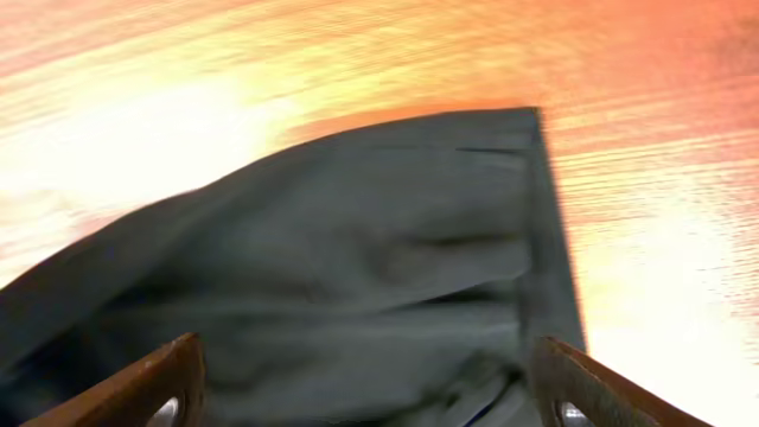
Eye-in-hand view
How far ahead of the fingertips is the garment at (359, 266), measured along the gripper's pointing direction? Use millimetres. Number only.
140
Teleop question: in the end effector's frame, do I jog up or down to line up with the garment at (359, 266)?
down
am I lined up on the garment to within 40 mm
No.
